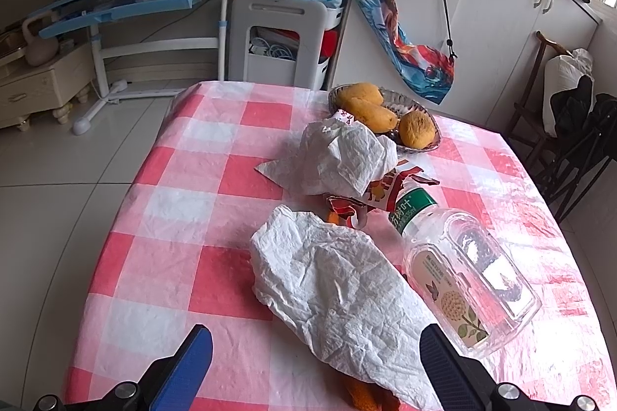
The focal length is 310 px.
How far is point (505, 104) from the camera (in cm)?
114.5
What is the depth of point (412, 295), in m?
0.17
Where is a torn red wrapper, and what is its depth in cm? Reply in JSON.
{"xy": [381, 196], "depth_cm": 23.0}
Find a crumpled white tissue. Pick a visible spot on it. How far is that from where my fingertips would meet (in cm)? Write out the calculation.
Where the fingertips would meet: pixel (313, 327), depth ≈ 13.1 cm
Crumpled white tissue: pixel (336, 302), depth ≈ 17.5 cm
Ahead = object depth - fingertip depth = 17.5 - 13.1 = 4.4 cm
Right of the fingertips ≈ 1.3 cm
Down from the fingertips ≈ -0.3 cm
Distance = √(ahead² + right² + down²) = √(4.4² + 1.3² + (-0.3)²) = 4.6 cm
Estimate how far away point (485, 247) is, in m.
0.19
